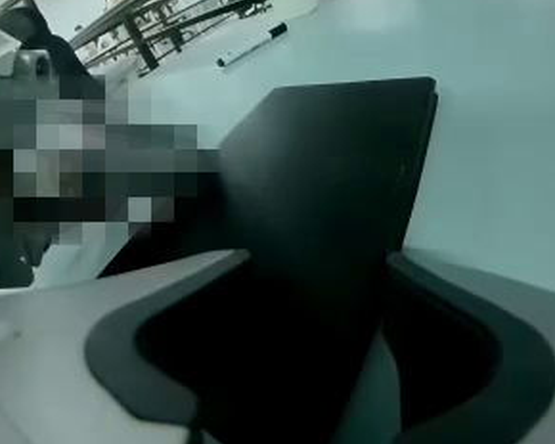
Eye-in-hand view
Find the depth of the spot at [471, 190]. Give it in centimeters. 12.2 cm
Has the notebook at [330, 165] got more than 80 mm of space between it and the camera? Yes
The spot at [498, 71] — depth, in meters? 0.159 m
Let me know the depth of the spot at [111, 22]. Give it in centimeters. 127.2 cm
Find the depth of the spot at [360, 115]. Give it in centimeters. 14.2 cm
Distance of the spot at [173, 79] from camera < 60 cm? Yes
